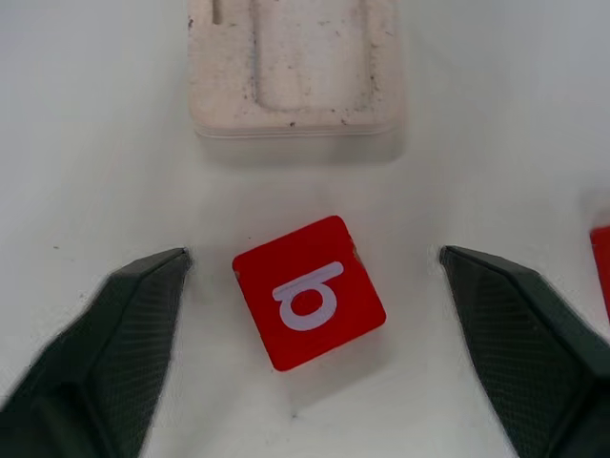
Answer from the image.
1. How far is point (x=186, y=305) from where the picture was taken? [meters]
Roughly 0.101 meters from the viewpoint.
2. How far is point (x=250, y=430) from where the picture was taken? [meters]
Roughly 0.095 meters from the viewpoint.
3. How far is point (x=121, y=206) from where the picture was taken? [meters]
Roughly 0.105 meters from the viewpoint.
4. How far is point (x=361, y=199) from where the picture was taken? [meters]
Roughly 0.106 meters from the viewpoint.
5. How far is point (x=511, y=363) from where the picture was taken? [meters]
Roughly 0.072 meters from the viewpoint.
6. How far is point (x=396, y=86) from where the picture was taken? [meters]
Roughly 0.101 meters from the viewpoint.
